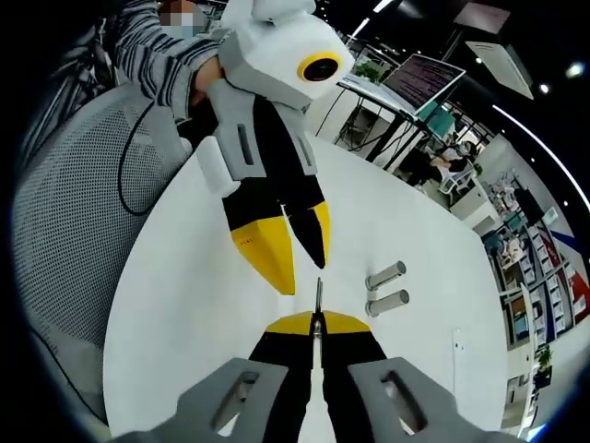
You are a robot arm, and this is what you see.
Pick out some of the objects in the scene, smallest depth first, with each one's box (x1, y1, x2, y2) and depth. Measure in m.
metal cylinder: [365, 290, 409, 317], 0.202 m
metal cylinder: [365, 261, 407, 292], 0.227 m
white chair: [438, 162, 477, 205], 1.863 m
green potted plant: [354, 62, 380, 83], 2.240 m

